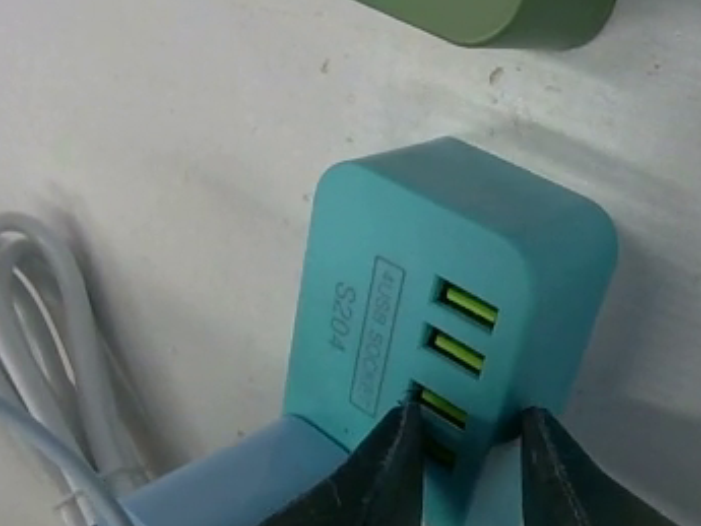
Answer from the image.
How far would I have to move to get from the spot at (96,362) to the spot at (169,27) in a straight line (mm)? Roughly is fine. 105 mm
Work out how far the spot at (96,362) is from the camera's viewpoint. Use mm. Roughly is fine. 257 mm
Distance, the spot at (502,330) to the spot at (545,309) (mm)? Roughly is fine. 8 mm
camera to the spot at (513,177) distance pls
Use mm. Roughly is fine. 146 mm
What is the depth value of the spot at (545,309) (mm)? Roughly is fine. 127 mm
